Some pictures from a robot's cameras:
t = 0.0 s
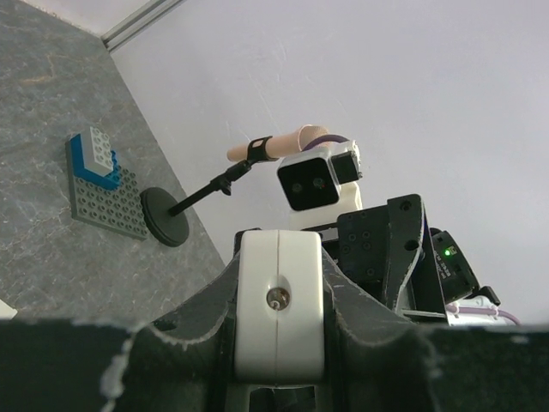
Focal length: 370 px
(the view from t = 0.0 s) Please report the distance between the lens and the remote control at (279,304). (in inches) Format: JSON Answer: {"value_in": 3.3}
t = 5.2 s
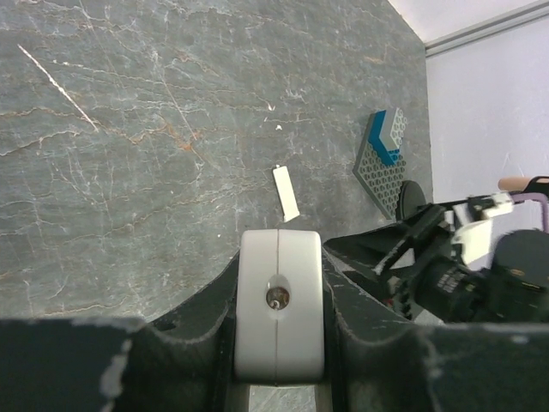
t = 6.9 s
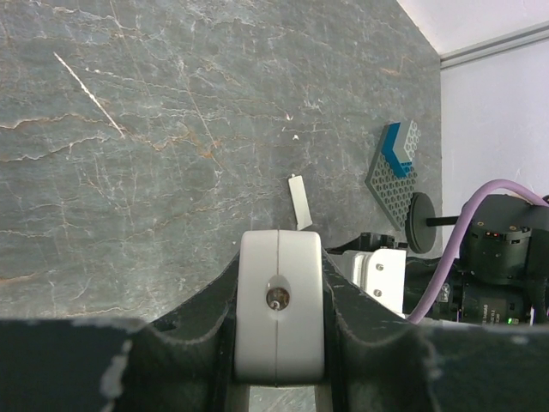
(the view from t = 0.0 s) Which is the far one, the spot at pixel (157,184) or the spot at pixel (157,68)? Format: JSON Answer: {"value": "spot at pixel (157,68)"}
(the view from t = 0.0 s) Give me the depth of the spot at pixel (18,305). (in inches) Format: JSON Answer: {"value_in": 14.2}
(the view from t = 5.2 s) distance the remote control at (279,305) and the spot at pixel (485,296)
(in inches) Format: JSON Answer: {"value_in": 10.8}
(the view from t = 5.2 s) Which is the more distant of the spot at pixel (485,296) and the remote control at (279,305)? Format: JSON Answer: {"value": "spot at pixel (485,296)"}
